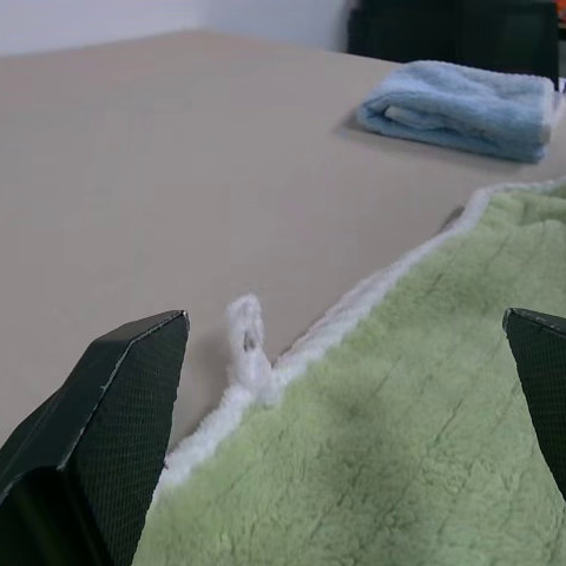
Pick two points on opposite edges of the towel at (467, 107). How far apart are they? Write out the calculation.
True span ≈ 14.8 cm
Edges: (374, 90), (556, 124)
Span in pixels = √((556 − 374)² + (124 − 90)²) = 185 px
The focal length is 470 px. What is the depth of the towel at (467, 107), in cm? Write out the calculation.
Depth = focal length × true span / span in pixels = 470 × 14.8 / 185 = 37.6 cm
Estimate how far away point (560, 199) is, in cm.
24.3
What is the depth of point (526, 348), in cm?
9.5
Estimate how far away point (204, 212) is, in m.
0.267
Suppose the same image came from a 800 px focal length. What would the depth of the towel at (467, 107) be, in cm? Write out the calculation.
Depth = focal length × true span / span in pixels = 800 × 14.8 / 185 = 64.0 cm
